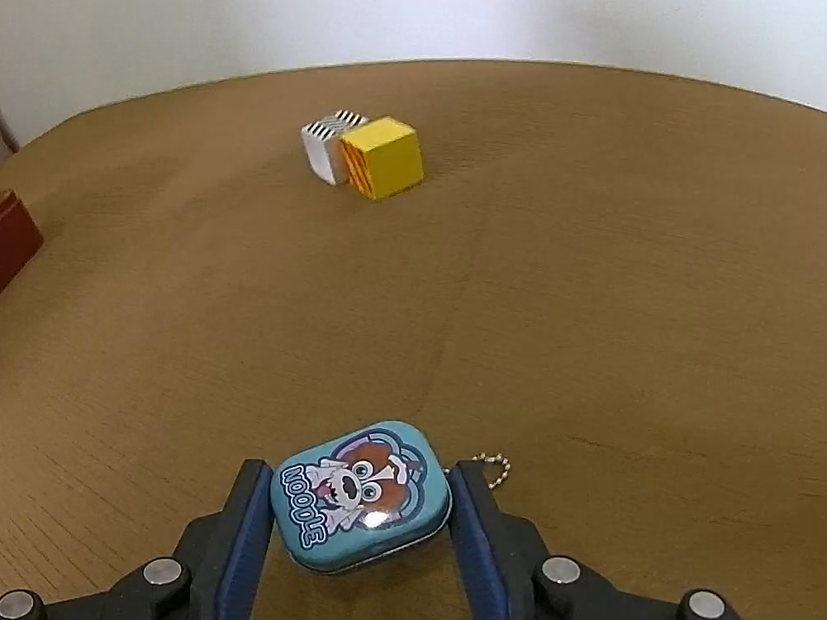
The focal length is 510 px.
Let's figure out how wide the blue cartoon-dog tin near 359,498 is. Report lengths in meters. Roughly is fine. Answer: 0.04 meters
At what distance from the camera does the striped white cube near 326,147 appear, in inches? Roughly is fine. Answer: 10 inches
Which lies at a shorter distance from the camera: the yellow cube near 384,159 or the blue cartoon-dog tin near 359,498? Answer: The blue cartoon-dog tin
